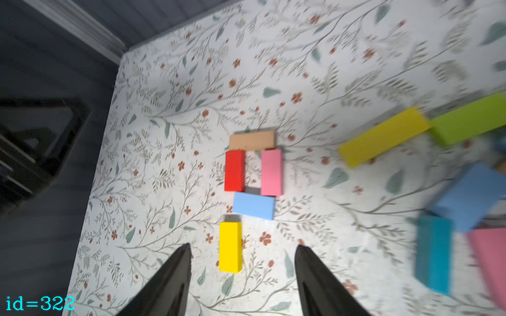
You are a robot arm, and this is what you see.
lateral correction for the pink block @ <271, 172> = Right 0.036 m
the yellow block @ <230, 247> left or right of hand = Left
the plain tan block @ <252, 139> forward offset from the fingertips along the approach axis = 0.197 m
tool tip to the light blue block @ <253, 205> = 0.158 m
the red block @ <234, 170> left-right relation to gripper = Left
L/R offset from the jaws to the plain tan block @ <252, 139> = Right 0.008 m
